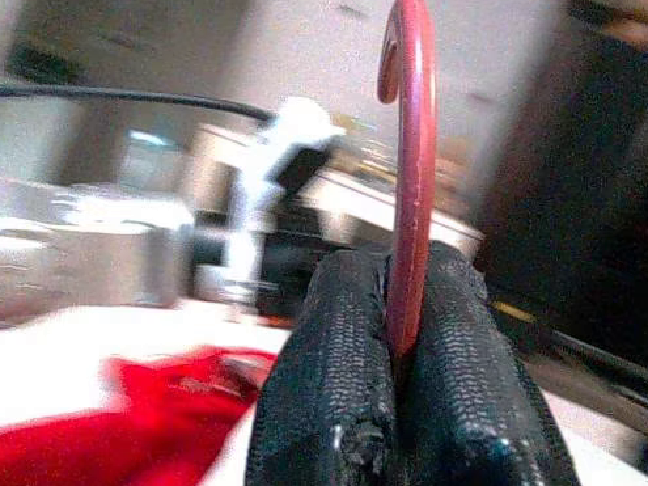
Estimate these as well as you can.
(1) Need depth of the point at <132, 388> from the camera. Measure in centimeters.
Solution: 41.9 centimeters
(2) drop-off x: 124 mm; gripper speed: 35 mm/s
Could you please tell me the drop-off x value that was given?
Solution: The drop-off x value given is 124 mm.
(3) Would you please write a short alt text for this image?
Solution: Black gripper fingers hold up a shiny, curved hook in a blurred indoor scene.
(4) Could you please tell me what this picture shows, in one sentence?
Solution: A black, textured two-fingered gripper holds a reddish-pink curved hook upright, with a red fabric-like item on a white surface and a blurry room with a white robot arm-like device behind.
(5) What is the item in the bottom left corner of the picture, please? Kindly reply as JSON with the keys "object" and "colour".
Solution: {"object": "crumpled, fabric-like item", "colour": "red"}
